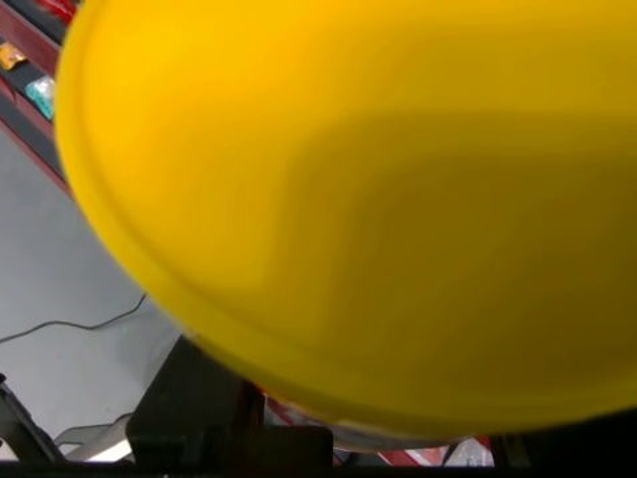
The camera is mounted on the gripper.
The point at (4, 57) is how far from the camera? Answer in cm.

The point at (4, 57) sits about 110.5 cm away.

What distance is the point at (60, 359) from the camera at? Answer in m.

Roughly 1.251 m from the viewpoint.

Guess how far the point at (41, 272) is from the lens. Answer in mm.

Close to 1369 mm.

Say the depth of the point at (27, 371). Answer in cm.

About 124.3 cm.

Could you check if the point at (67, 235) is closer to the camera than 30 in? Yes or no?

No

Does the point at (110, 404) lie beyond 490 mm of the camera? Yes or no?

Yes

